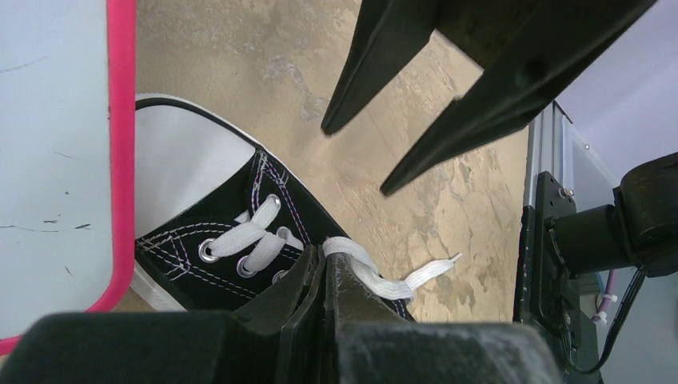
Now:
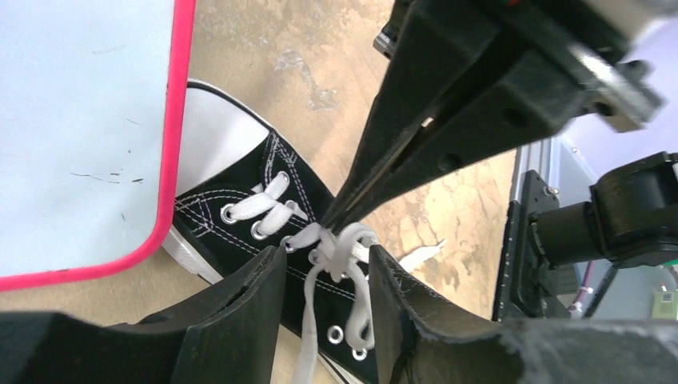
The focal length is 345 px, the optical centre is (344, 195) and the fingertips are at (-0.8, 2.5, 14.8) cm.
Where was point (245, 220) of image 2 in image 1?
[228, 256]
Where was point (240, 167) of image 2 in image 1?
[221, 194]
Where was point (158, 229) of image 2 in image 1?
[117, 279]
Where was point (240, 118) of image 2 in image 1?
[220, 136]
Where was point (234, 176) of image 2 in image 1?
[214, 205]
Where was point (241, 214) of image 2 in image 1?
[224, 249]
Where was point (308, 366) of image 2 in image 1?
out of view
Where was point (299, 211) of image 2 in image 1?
[293, 240]
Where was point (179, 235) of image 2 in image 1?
[150, 279]
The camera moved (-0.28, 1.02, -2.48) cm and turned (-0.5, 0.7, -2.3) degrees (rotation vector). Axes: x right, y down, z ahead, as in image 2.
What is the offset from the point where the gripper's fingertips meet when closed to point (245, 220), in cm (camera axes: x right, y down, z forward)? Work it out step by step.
Match in image 1: (228, 256)
Lens distortion: small
Corrected for the turn = (228, 256) rotated by (0.5, -0.7, 2.3) degrees = (221, 248)
Parallax in y = 248 - 220 = 28 px
Pixels from centre = 248 - 195 = 53 px
Depth = (focal length * move down - pixels from centre * move ahead) / parallax = (345 * 1.02 - 53 * (-2.48)) / 28 = (351.9 - (-131.44)) / 28 = 483.34 / 28 = 17.3 cm
Right of the camera = (x - centre x) * depth / focal length = (245 - 344) * 17.3 / 345 = -5.0 cm
Down from the camera = (y - centre y) * depth / focal length = (220 - 195) * 17.3 / 345 = 1.3 cm
From the fingertips = (right, down, depth) - fingertips = (-5.0, 1.3, 17.3) - (-0.8, 2.5, 14.8) = (-4.2, -1.2, 2.5) cm
Between the fingers? no
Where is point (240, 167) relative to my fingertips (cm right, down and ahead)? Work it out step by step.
Match in image 1: (221, 194)
Lens distortion: small
Corrected for the turn = (221, 194) rotated by (0.5, -0.7, 2.3) degrees = (216, 186)
Parallax in x = 216 - 240 = -24 px
Pixels from centre = 216 - 344 = -128 px
Depth = (focal length * move right - pixels from centre * move ahead) / parallax = (345 * (-0.28) - (-128) * (-2.48)) / (-24) = (-96.6 - 317.44) / (-24) = -414.04 / (-24) = 17.3 cm
Right of the camera = (x - centre x) * depth / focal length = (240 - 344) * 17.3 / 345 = -5.2 cm
Down from the camera = (y - centre y) * depth / focal length = (167 - 195) * 17.3 / 345 = -1.4 cm
From the fingertips = (right, down, depth) - fingertips = (-5.2, -1.4, 17.3) - (-0.8, 2.5, 14.8) = (-4.4, -3.9, 2.5) cm
Between the fingers? no
